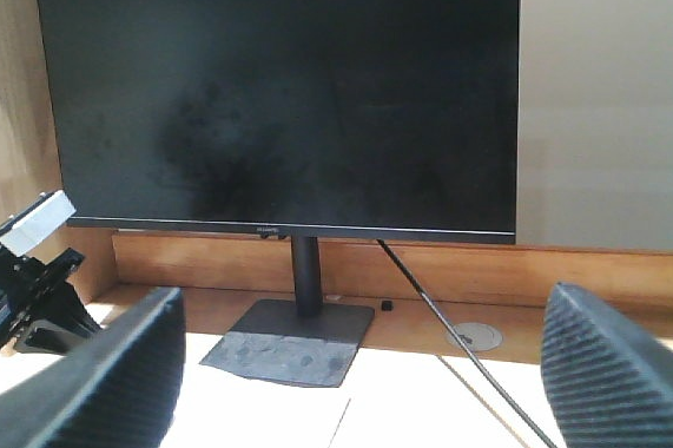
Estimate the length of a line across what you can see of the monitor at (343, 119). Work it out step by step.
True span ~ 53.9 cm
Edges: (58, 148), (516, 103)
Span in pixels = sqrt((516 - 58)**2 + (148 - 103)**2) = 460 px
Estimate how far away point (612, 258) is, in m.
0.766
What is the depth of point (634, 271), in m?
0.765
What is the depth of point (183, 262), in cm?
90.4
